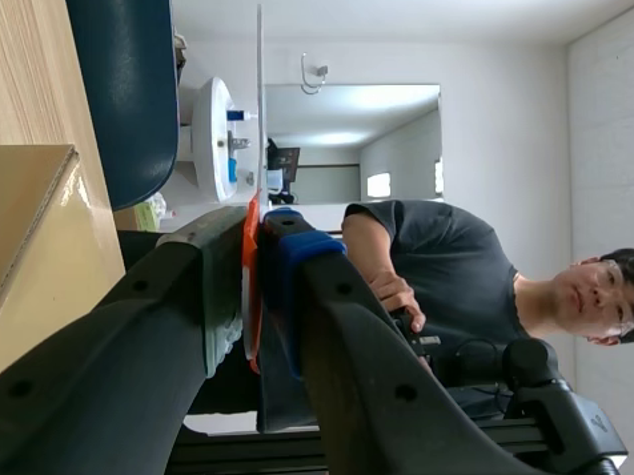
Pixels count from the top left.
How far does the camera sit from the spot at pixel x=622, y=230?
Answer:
233.1 centimetres
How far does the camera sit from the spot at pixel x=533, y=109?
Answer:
267.3 centimetres
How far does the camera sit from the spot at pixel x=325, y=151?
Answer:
339.4 centimetres
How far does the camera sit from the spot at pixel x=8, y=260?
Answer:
13.6 centimetres
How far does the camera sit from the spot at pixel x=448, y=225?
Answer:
113.6 centimetres
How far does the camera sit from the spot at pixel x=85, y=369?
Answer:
6.3 centimetres
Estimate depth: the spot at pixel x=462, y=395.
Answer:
103.4 centimetres
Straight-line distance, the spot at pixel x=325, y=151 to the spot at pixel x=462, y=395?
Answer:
252.7 centimetres
